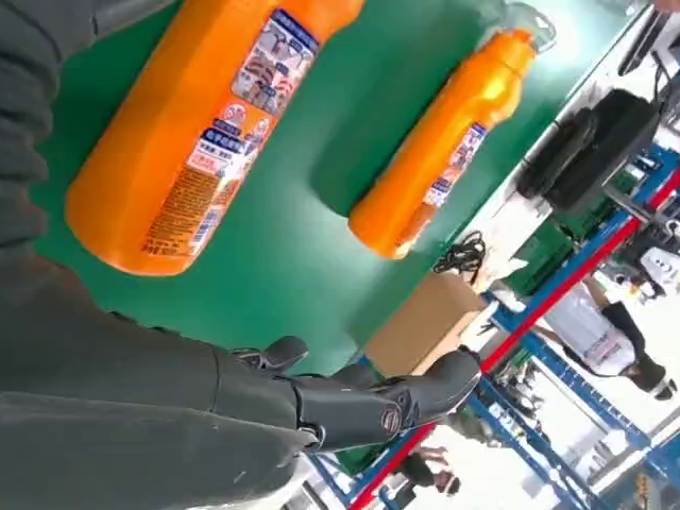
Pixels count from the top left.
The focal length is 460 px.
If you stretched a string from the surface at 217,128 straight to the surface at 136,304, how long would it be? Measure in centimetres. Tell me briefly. Approximately 21 cm.
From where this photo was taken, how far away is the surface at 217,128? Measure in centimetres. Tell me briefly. The surface at 217,128 sits about 27 cm away.
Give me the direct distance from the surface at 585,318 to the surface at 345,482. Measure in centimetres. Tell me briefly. Roughly 182 cm.
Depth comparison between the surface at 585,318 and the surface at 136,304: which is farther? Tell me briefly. My answer is the surface at 585,318.
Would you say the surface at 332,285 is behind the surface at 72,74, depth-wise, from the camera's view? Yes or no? Yes.
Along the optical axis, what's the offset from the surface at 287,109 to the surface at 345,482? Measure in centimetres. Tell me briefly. Around 262 cm, I think.
